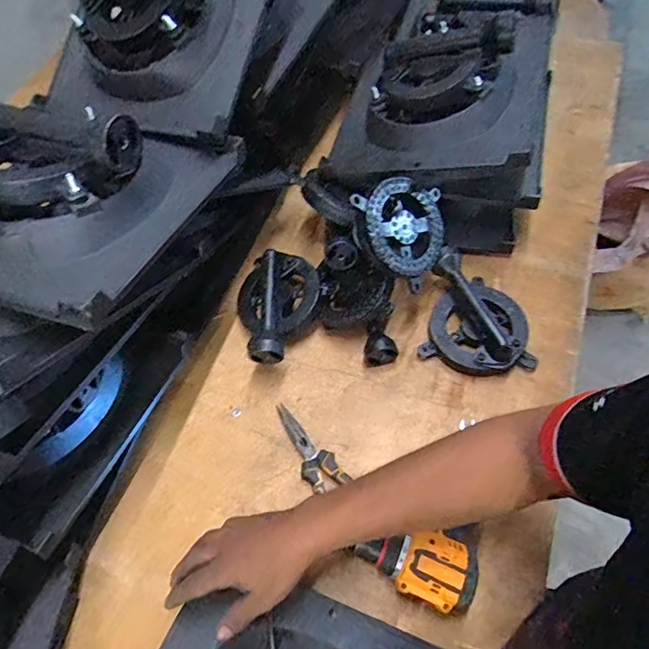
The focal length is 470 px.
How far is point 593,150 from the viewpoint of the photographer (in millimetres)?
893

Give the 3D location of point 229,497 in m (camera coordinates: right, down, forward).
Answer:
(-0.123, 0.224, 0.616)

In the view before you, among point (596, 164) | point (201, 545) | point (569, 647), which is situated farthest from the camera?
point (596, 164)

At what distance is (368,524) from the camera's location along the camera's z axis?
17.32 inches

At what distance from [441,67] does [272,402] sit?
50.3 centimetres

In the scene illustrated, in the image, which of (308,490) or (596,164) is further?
(596,164)

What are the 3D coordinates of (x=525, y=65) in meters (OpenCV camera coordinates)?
(0.269, -0.346, 0.633)

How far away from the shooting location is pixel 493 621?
0.518 metres

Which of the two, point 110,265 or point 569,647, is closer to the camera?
point 569,647

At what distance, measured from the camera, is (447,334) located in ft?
2.205

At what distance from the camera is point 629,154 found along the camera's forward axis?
2.031 m

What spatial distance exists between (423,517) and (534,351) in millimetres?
340

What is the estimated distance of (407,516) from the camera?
433mm

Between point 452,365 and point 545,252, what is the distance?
0.264 m

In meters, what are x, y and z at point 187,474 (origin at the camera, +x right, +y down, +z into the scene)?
(-0.184, 0.200, 0.634)

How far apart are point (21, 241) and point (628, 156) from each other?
7.764 feet

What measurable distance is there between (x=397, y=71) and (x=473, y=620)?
70.5cm

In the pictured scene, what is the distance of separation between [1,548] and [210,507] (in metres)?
0.229

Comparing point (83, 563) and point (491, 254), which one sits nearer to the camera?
point (83, 563)

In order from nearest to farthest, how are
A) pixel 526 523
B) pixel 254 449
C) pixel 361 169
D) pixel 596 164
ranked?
pixel 526 523
pixel 254 449
pixel 361 169
pixel 596 164

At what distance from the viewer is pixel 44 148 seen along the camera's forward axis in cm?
44.2

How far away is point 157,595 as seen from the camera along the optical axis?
56.3cm

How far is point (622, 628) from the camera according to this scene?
0.966ft
